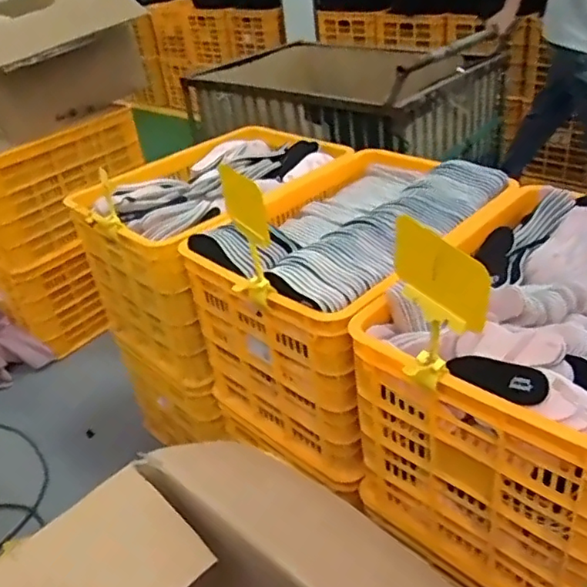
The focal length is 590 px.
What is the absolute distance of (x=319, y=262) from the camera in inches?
38.76

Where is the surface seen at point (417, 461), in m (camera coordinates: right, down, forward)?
(0.188, 0.255, 0.894)

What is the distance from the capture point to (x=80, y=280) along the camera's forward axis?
1.972 meters

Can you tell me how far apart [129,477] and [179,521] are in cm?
8.7

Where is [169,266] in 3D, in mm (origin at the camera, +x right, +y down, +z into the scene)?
(-246, -53, 1166)

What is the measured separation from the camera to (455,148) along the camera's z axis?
6.443 ft

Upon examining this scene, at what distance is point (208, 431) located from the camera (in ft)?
4.652

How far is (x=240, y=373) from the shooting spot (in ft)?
3.904

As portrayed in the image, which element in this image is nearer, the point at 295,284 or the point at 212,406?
the point at 295,284

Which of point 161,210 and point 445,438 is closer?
point 445,438

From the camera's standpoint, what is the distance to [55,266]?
1.894 meters

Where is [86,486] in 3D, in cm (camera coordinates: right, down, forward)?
(-55.2, 51.5, 159.4)

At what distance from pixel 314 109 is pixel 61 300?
3.438 feet

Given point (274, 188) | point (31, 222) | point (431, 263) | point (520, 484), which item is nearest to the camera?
point (431, 263)

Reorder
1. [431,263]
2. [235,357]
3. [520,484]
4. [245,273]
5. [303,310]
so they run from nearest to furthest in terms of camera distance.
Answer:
[431,263]
[520,484]
[303,310]
[245,273]
[235,357]

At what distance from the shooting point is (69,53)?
1.768 m

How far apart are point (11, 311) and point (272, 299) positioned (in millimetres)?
1449

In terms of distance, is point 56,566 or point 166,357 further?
point 166,357

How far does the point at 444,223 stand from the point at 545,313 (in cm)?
34.5

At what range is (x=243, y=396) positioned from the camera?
123.1cm

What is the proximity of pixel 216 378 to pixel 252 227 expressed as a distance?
509 millimetres

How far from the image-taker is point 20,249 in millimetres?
1844

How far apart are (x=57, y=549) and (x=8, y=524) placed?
1.011 meters
